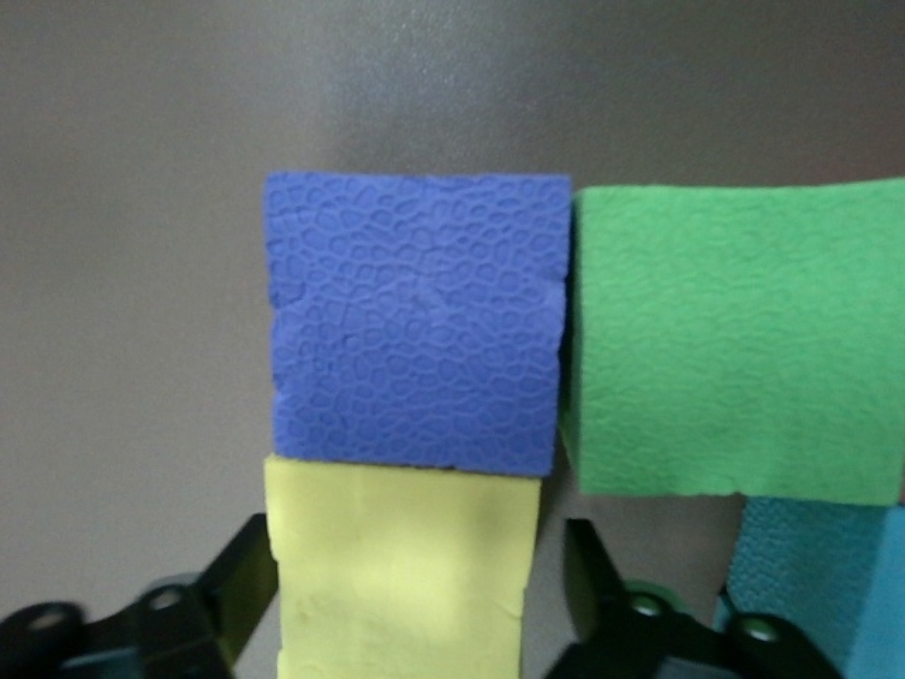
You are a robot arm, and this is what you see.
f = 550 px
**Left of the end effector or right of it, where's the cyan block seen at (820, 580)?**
right

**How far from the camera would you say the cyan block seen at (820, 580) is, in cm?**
12.1

